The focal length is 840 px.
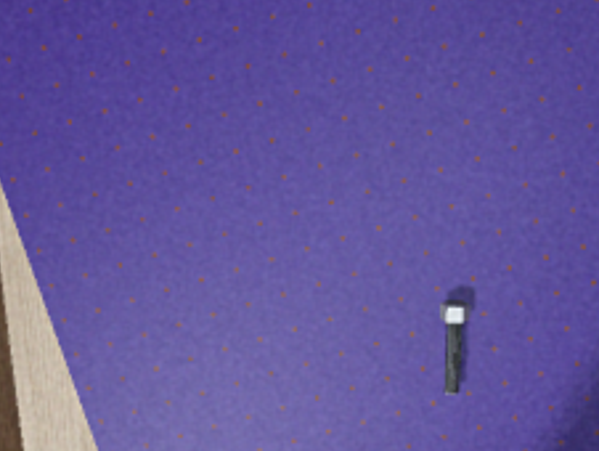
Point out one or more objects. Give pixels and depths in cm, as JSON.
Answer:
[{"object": "bolt", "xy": [454, 322], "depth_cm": 39.6}]

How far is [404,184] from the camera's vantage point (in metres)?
0.40

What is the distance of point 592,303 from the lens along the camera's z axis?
39.1 centimetres

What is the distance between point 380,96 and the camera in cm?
39.5

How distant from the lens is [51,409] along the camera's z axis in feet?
1.49

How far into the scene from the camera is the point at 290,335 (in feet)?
1.39

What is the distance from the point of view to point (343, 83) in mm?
397

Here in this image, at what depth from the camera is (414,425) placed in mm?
418
